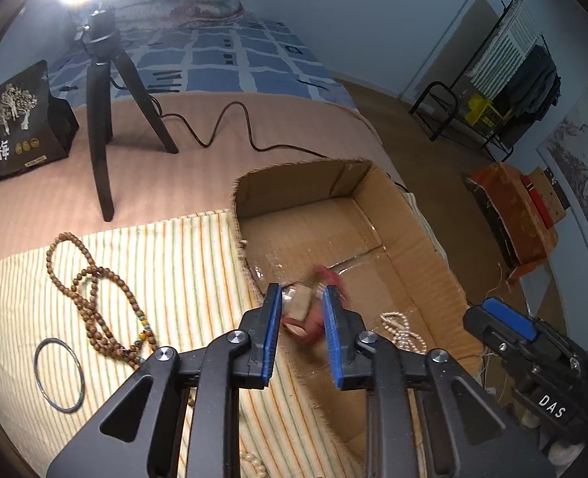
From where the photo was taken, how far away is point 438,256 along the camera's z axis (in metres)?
0.211

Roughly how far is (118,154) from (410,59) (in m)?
1.946

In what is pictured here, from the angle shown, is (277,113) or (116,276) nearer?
(116,276)

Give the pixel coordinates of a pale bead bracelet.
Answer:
(253, 470)

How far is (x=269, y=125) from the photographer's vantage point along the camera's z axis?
32.9 cm

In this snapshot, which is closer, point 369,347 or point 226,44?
point 369,347

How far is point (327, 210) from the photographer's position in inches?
10.64

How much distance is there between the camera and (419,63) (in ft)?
4.199

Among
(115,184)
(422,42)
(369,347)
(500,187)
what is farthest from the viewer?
(422,42)

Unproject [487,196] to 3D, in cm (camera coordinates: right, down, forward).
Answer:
(119.0, -24.8, 108.9)

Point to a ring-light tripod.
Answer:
[103,115]

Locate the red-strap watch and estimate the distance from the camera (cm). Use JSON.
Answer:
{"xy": [306, 316], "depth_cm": 19.0}

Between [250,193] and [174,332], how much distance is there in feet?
0.450

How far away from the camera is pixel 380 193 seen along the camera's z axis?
10.02 inches

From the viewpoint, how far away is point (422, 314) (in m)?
0.234

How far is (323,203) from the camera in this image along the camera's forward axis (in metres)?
0.274

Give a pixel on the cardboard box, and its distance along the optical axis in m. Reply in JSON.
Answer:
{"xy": [403, 238], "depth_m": 0.243}

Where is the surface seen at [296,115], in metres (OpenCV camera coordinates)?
(0.004, -0.209, 0.366)

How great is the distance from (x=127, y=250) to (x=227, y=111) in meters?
0.253

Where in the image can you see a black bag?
(21, 122)

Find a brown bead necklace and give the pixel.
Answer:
(99, 296)

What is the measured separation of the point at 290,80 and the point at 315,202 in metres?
0.376

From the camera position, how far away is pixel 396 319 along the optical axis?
0.226 metres
